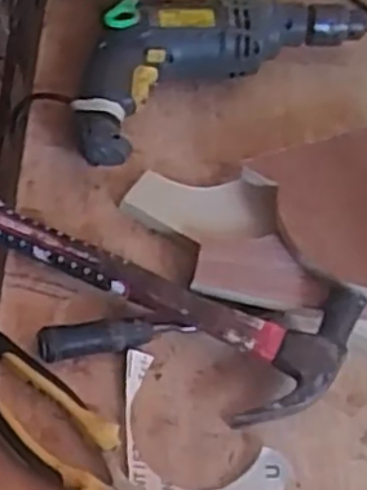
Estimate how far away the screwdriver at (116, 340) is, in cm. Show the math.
Edge pixels: (37, 347), (194, 327)
Physical span across the view ≈ 12.5 cm
Span in the image = sqrt((194 - 37)^2 + (347 - 327)^2) = 158 px
Focal length ≈ 790 px
Depth = focal length * physical span / span in the image = 790 * 12.5 / 158 = 62.5 cm
